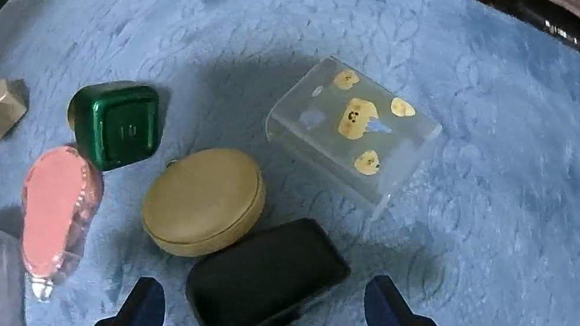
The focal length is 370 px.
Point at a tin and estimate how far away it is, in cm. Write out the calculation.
Location: (204, 202)
Edges: (145, 230), (262, 174)
Apparent span = √((262 - 145)² + (230 - 174)²) = 130 px
Actual span ≈ 5.5 cm
Distance from the camera = focal length · actual span / apparent span = 370 · 5.5 / 130 = 15.7 cm
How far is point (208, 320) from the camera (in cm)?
12.7
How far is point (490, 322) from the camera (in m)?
0.126
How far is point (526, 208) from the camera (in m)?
0.140
